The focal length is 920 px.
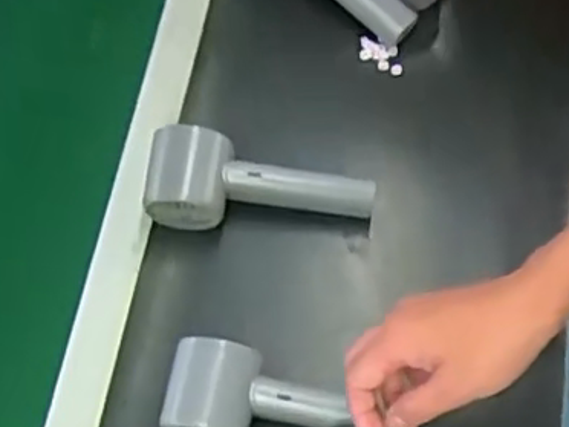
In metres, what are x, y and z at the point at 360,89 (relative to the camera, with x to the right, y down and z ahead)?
(0.063, -0.100, 0.740)

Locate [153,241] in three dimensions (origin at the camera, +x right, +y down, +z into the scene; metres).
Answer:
(-0.089, 0.020, 0.660)

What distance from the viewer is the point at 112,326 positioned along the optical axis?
657mm

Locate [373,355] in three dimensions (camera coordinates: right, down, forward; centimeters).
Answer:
(4.9, 7.6, 48.8)

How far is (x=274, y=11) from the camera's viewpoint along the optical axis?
760 mm

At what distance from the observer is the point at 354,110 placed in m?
0.75

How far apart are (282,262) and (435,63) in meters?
0.22

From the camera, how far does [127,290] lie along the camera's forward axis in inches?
25.83

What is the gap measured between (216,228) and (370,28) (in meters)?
0.21

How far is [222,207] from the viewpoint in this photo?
63.9 cm

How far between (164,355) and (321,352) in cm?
11.4

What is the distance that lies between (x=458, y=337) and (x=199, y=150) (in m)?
0.25

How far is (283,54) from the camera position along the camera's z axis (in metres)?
0.77

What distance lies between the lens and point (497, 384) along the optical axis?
46.6cm

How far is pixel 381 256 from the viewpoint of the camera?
0.66 m

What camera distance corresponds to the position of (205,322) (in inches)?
26.26
